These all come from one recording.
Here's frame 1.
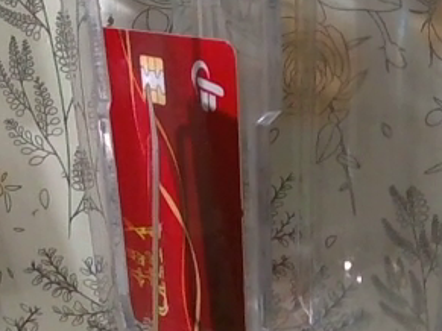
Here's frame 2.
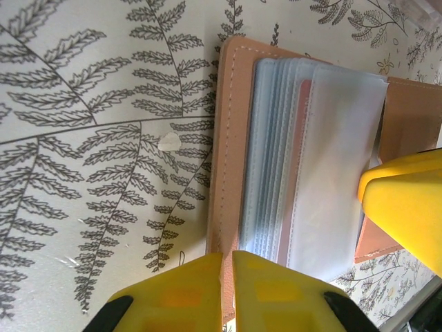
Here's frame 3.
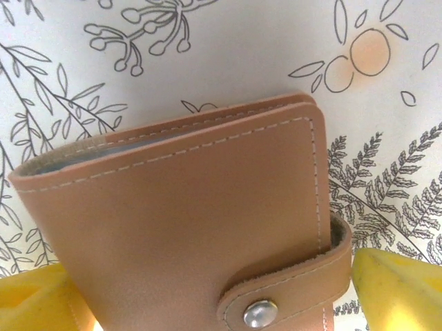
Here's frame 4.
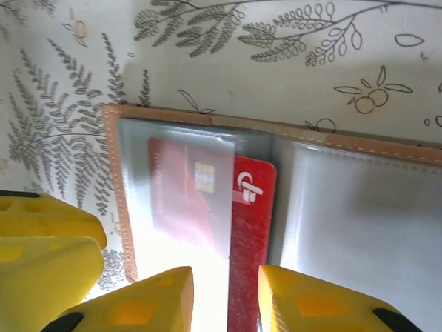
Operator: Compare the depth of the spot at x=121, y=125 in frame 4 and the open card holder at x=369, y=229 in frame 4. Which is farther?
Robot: The spot at x=121, y=125 in frame 4
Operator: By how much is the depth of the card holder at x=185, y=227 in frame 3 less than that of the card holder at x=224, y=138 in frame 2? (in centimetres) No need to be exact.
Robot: 2 cm
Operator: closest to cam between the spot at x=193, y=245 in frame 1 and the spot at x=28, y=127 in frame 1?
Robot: The spot at x=193, y=245 in frame 1
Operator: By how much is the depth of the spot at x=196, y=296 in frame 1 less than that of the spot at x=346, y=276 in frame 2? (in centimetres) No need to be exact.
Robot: 3 cm
